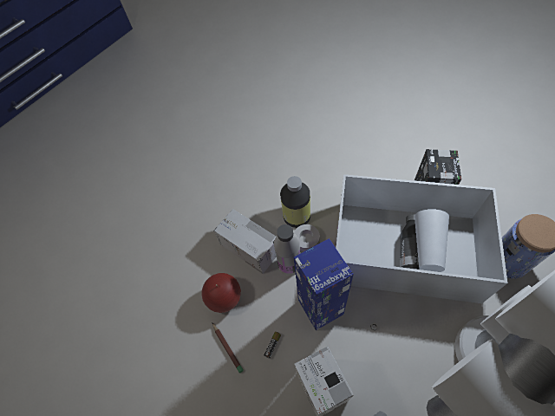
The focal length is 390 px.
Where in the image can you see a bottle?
(286, 250)

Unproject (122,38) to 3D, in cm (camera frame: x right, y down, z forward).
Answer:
(-53.1, -58.1, 132.6)

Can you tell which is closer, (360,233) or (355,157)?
(360,233)

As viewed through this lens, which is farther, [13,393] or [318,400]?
[13,393]

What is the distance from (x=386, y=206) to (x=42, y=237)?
0.826m

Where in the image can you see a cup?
(432, 239)

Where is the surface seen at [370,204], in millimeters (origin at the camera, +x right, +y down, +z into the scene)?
(215, -9, 891)

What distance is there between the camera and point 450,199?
0.824 metres

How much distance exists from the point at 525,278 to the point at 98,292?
2.985ft

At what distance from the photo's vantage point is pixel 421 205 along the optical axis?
33.96 inches

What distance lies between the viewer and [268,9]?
1.342 metres

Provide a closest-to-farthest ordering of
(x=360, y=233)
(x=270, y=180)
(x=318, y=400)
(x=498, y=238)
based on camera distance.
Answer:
1. (x=318, y=400)
2. (x=498, y=238)
3. (x=360, y=233)
4. (x=270, y=180)

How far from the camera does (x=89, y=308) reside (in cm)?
83.9

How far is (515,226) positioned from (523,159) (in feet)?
1.027

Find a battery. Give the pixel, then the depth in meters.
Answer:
(272, 345), 0.754 meters

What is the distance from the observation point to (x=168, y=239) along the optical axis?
2.984 feet

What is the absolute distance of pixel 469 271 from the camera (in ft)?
2.654

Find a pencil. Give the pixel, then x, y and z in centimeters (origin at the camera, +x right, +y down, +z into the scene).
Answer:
(228,349), at (-9.7, 27.9, 76.2)

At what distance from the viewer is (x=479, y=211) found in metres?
0.828

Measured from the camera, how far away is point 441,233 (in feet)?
2.451

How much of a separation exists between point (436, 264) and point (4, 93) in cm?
122.1
